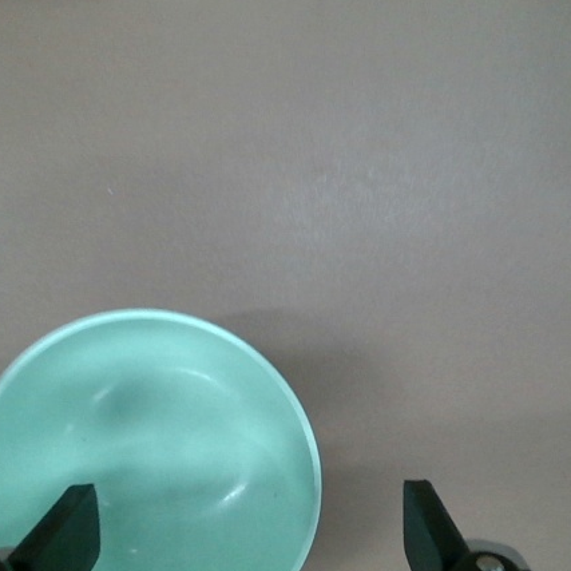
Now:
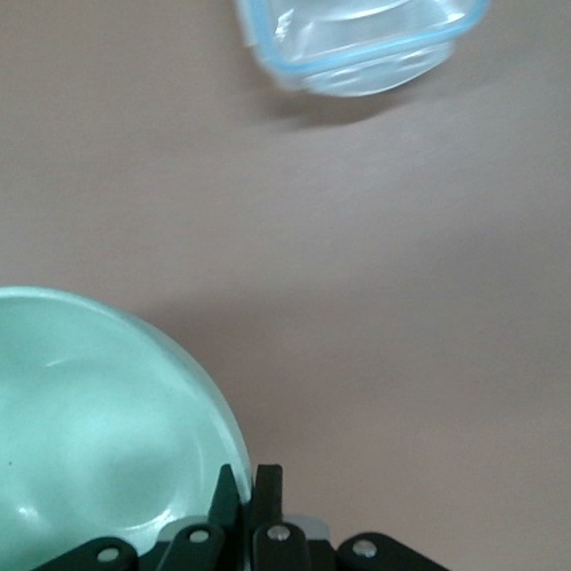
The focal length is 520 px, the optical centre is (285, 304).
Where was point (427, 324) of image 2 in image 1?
[290, 304]
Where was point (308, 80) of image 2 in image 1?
out of view
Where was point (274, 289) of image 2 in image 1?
[55, 225]
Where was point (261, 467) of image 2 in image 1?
on the gripper
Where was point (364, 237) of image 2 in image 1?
[203, 157]
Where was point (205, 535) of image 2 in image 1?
on the gripper
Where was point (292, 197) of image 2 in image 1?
[96, 83]
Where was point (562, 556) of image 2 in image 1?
out of view
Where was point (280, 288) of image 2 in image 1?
[64, 224]
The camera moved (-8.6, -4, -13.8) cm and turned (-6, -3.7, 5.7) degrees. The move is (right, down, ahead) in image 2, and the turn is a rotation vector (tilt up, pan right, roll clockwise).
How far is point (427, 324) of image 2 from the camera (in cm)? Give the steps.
Same point in image 1: (290, 304)
Lens distortion: small
Without the rotation = (290, 304) rotated by (6, 3.7, -5.7) degrees = (321, 247)
Disparity in x = 321 - 427 = -106 px
Pixels from centre = 321 - 285 = 36 px
Depth = (focal length · move right - pixels from centre · move ahead) / disparity = (520 · (-8.6) - 36 · (-13.8)) / (-106) = (-4472 - (-496.8)) / (-106) = -3975.2 / (-106) = 37.5 cm
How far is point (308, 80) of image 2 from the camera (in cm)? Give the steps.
Same point in image 1: out of view, so can't triangulate
Estimated depth ≈ 28.9 cm
